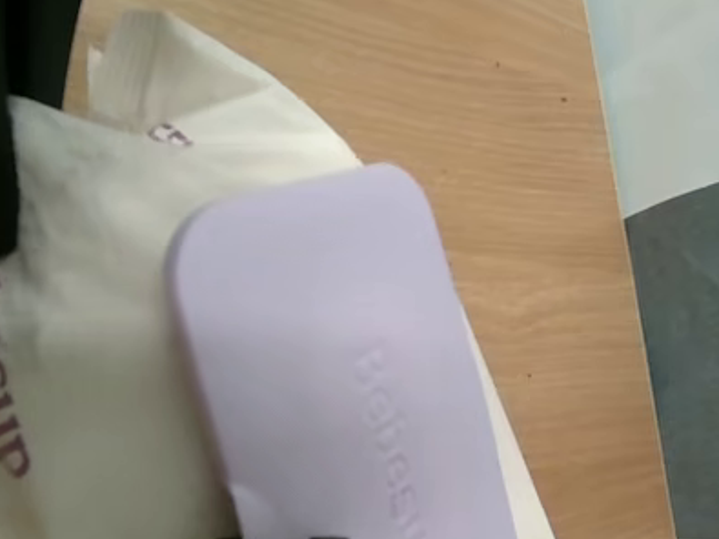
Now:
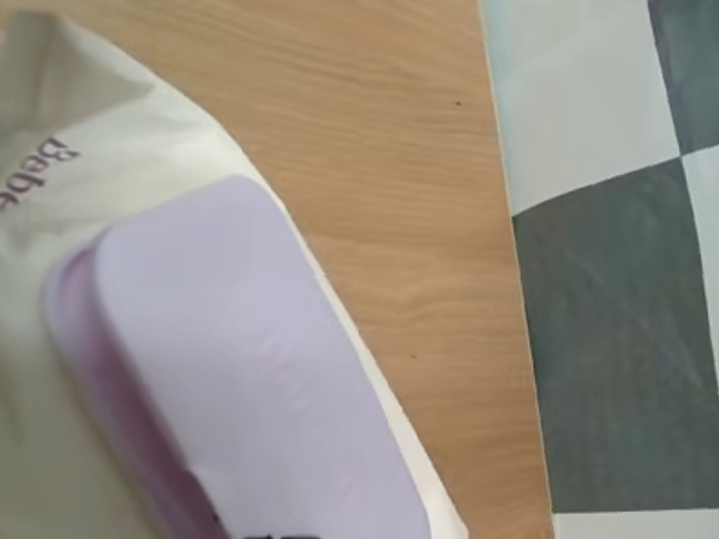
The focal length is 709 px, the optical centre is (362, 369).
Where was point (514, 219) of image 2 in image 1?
[626, 223]
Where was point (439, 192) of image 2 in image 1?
[548, 196]
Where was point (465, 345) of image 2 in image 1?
[579, 360]
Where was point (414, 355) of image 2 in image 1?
[528, 374]
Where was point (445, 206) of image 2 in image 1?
[554, 211]
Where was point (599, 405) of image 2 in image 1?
out of view
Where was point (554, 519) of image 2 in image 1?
out of view
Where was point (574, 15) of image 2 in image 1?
out of view
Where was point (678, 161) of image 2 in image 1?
out of view
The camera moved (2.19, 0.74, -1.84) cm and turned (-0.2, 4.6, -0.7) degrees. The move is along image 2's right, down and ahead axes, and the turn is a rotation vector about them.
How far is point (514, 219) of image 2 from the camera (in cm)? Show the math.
In image 1: (626, 223)
Lens distortion: small
With the camera's turn undone = (626, 223) rotated by (0.2, -4.6, 0.7) degrees = (565, 227)
Parallax in x = 565 - 514 = 51 px
Pixels from centre = 565 - 362 = 203 px
Depth = (focal length * move right - pixels from centre * move ahead) / parallax = (709 * 2.19 - 203 * (-1.84)) / 51 = (1552.71 - (-373.52)) / 51 = 1926.23 / 51 = 37.8 cm
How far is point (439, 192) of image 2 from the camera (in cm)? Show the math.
In image 1: (548, 196)
Lens distortion: small
With the camera's turn undone = (548, 196) rotated by (0.2, -4.6, 0.7) degrees = (490, 198)
Parallax in x = 490 - 439 = 51 px
Pixels from centre = 490 - 362 = 128 px
Depth = (focal length * move right - pixels from centre * move ahead) / parallax = (709 * 2.19 - 128 * (-1.84)) / 51 = (1552.71 - (-235.52)) / 51 = 1788.23 / 51 = 35.1 cm
